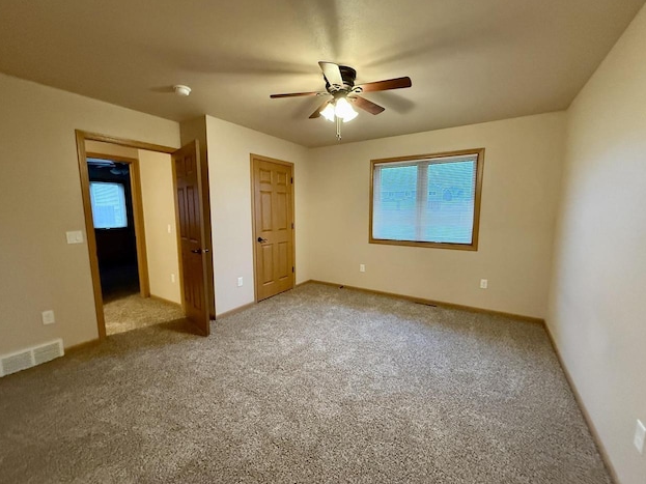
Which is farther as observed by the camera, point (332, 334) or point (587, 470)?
point (332, 334)

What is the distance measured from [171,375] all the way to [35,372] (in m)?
1.18

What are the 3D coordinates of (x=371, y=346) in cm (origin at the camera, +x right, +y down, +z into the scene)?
(50, 107, 270)

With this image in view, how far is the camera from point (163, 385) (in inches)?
82.9

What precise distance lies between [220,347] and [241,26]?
8.65 ft

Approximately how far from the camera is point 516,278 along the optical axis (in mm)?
3268

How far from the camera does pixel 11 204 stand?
226 cm

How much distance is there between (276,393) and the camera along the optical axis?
2.00 meters

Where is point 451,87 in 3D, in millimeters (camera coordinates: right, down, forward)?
(1137, -1361, 2361)

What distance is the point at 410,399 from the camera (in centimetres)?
194

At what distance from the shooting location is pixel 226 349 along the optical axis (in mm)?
2643

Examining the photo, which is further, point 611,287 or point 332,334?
point 332,334

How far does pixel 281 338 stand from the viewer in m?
2.86

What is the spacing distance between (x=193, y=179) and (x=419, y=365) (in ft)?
9.68

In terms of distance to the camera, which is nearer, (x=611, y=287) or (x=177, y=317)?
(x=611, y=287)

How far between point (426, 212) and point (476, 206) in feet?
2.06

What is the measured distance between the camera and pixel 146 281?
415 cm

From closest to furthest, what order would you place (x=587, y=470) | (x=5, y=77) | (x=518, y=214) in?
(x=587, y=470) < (x=5, y=77) < (x=518, y=214)

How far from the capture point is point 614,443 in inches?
54.4

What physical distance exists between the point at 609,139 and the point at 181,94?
131 inches

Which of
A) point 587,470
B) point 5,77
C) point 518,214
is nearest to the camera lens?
point 587,470

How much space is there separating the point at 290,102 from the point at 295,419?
8.91ft

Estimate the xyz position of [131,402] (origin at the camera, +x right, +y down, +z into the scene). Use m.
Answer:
(-1.37, 1.15, 1.91)
